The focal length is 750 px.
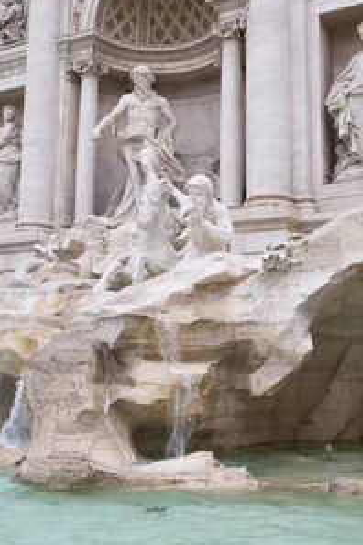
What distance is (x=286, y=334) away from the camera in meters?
6.81

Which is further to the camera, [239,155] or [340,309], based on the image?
[239,155]

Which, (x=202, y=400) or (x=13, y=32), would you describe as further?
(x=13, y=32)

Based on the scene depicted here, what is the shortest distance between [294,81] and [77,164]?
17.2ft

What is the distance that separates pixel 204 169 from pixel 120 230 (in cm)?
311

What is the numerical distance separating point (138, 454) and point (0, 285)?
8.11 metres

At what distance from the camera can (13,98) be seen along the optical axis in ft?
59.9

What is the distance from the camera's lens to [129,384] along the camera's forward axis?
22.4 ft

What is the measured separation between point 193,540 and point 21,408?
3.76 metres

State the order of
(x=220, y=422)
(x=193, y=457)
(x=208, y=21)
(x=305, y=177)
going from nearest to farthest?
(x=193, y=457) → (x=220, y=422) → (x=305, y=177) → (x=208, y=21)

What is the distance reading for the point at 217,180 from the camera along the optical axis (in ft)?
51.7

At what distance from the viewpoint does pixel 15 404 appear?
7541 millimetres

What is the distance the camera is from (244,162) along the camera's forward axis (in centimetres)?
1454

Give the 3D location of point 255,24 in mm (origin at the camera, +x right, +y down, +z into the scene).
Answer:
(1376, -4588, 13647)

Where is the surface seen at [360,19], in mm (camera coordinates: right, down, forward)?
(3371, -4772, 13895)

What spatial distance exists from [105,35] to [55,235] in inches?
188

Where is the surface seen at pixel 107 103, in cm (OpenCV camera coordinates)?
(-176, -401, 1756)

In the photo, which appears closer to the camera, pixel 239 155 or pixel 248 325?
pixel 248 325

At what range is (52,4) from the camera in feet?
54.8

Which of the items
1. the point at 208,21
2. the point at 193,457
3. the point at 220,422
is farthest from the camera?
the point at 208,21

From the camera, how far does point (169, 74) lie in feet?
56.6

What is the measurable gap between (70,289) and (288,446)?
4587mm

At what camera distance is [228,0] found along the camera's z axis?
14612 millimetres
